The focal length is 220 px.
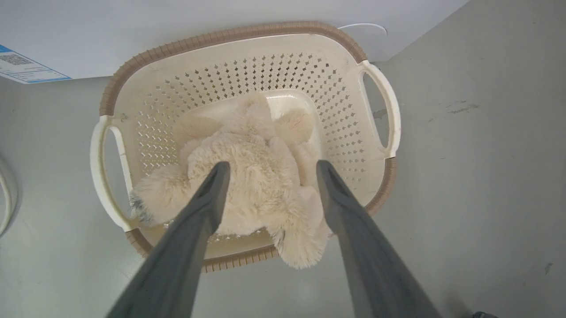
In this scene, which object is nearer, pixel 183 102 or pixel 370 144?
pixel 370 144

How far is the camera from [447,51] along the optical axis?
438 millimetres

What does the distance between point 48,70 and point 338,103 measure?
1.386 feet

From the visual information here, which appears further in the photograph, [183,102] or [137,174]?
[183,102]

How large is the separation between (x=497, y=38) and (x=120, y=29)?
2.366ft

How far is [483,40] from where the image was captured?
1.480 ft

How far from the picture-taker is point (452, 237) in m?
0.409

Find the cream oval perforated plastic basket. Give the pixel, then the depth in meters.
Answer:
(221, 35), 0.231 meters

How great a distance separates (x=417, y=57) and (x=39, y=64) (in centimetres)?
63.0

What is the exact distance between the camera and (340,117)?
0.323m

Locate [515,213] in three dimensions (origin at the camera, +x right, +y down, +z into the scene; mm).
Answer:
(510, 130, 432)

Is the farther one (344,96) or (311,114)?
(311,114)

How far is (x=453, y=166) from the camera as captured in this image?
42.2 centimetres

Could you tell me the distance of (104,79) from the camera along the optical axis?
0.354 m

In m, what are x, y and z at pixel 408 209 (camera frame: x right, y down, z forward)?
(0.247, 0.107, 0.404)

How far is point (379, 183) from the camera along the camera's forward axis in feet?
0.812

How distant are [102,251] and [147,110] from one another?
26.0 centimetres

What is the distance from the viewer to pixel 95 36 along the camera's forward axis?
0.237 meters
